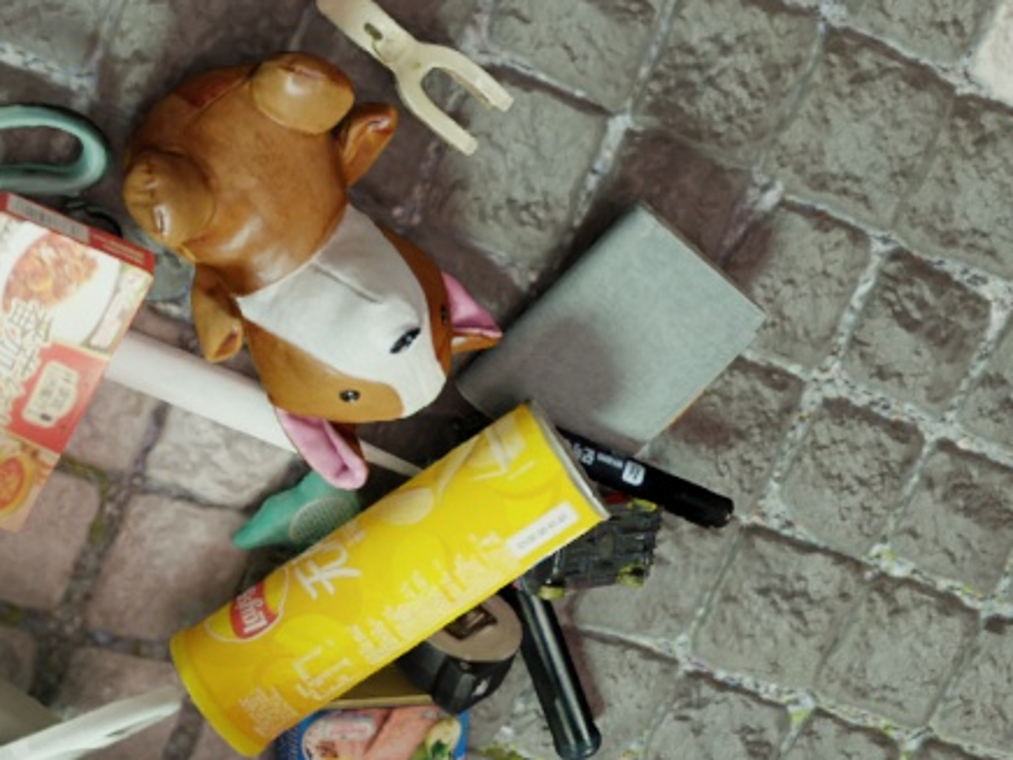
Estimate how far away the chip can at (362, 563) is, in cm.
102.4
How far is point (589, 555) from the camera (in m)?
1.073
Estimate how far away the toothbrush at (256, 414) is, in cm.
103.5
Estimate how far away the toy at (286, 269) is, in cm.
97.2
